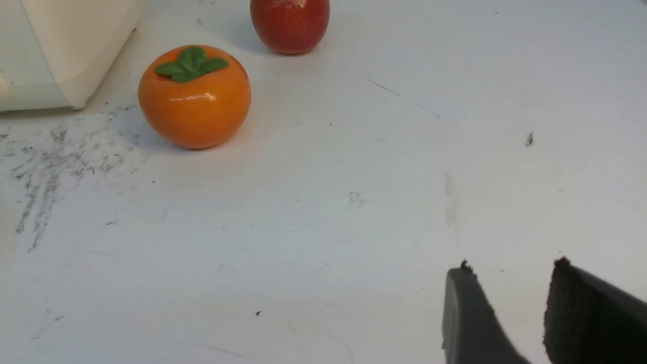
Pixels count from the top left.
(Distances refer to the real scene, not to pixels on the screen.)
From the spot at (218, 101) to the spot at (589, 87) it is 13.2 inches.
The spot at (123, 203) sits 13.2 inches from the camera.
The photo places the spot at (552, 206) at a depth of 12.6 inches.
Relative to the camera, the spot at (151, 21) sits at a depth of 22.4 inches.
